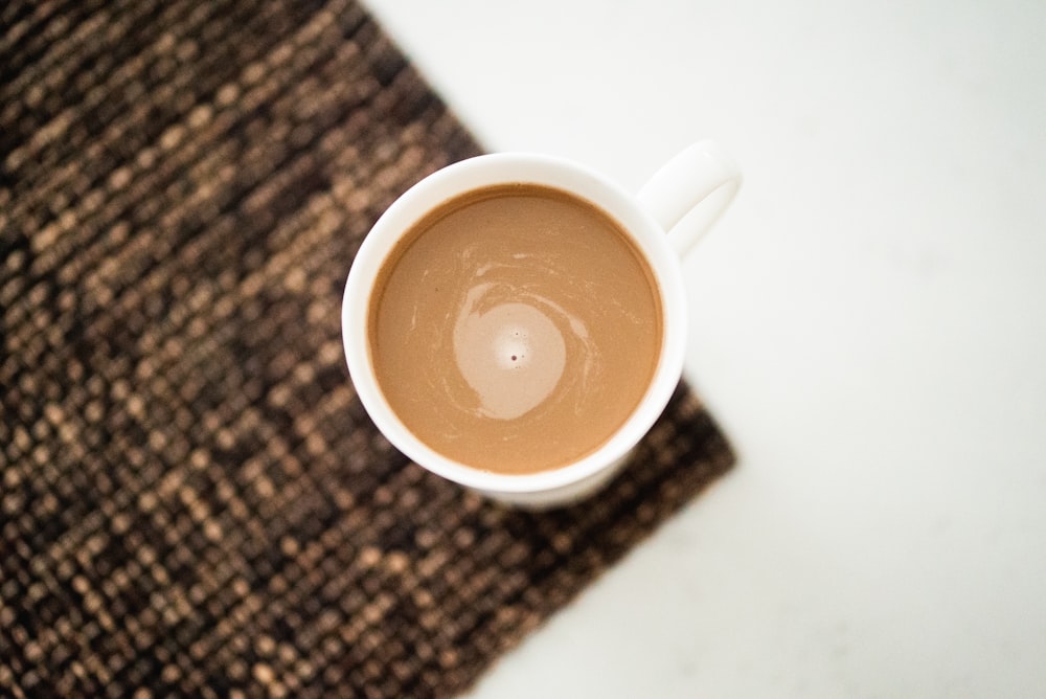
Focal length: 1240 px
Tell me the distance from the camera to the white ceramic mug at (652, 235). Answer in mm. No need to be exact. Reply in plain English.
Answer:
The white ceramic mug at (652, 235) appears at a camera distance of 323 mm.
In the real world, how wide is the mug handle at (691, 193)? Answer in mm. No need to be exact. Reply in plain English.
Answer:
The real-world width of the mug handle at (691, 193) is close to 26 mm.
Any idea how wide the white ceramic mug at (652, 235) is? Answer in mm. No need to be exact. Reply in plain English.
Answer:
The real width of the white ceramic mug at (652, 235) is roughly 85 mm.
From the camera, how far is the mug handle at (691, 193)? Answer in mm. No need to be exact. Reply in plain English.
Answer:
The mug handle at (691, 193) is at a depth of 325 mm.
